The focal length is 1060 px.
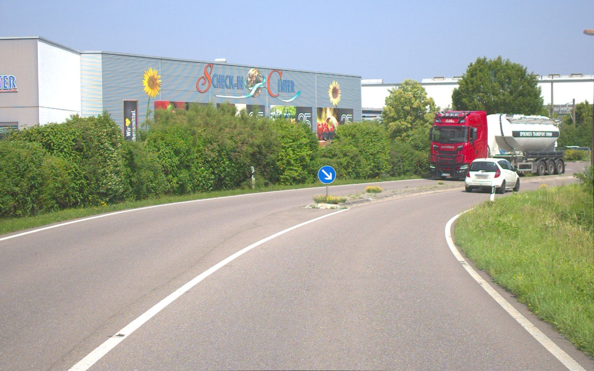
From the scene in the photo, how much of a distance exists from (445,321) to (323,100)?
64207 millimetres

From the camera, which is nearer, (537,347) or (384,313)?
(537,347)

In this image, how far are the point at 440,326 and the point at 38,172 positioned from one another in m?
16.9

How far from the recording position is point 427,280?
47.6 feet

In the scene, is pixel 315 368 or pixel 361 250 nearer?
pixel 315 368

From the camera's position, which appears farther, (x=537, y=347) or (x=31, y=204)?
(x=31, y=204)

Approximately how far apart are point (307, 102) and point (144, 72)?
1724 centimetres

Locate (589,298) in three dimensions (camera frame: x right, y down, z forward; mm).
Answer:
(3063, 1204, 11010)

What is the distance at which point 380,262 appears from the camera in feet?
56.1

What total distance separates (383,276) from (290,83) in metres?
56.6

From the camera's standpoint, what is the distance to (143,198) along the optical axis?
1354 inches

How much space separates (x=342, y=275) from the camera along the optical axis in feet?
49.1

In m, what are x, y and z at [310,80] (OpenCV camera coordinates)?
(1.09, -6.96, 73.07)

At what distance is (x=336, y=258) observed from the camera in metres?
17.5

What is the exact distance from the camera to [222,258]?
16707 millimetres

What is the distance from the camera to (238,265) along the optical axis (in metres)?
15.8

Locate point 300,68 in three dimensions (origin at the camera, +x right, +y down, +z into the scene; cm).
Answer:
(35, -763, 7210)

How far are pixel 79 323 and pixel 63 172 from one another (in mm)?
18164

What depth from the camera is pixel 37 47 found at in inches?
1894

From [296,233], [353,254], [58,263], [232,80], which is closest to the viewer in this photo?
[58,263]

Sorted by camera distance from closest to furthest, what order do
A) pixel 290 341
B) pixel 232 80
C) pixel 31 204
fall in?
pixel 290 341
pixel 31 204
pixel 232 80

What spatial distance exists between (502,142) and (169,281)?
52.1 metres

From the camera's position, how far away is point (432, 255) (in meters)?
18.8
